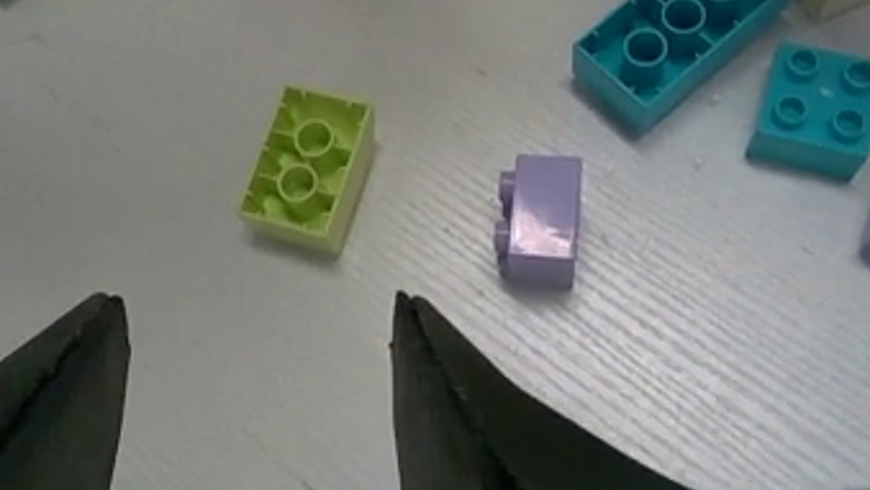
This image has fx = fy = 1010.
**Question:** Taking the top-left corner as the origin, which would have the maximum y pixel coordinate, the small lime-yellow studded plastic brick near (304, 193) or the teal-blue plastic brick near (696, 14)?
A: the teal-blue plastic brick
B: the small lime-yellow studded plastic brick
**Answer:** B

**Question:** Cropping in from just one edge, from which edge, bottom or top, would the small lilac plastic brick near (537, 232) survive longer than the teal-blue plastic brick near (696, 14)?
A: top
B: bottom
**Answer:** A

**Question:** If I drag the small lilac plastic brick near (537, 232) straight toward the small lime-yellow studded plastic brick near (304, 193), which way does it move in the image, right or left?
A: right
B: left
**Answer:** B

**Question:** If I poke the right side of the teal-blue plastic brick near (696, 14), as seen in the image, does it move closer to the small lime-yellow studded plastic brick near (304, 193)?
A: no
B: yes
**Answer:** B

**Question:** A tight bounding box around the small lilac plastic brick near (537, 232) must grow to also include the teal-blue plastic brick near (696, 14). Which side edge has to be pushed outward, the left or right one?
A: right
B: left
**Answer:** A

